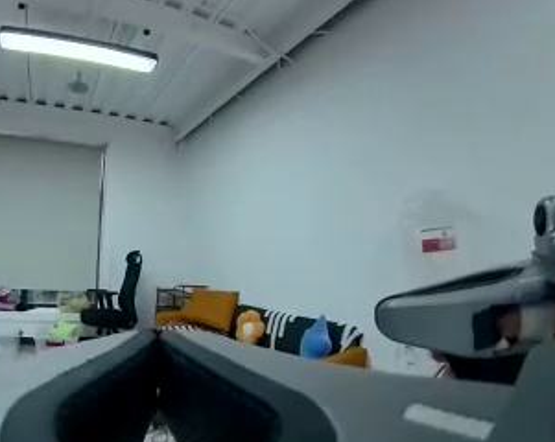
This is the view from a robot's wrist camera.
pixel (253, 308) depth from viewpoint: 2.68 m
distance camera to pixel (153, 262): 3.65 m
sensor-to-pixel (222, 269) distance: 3.16 m
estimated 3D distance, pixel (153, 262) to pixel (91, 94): 2.47 m
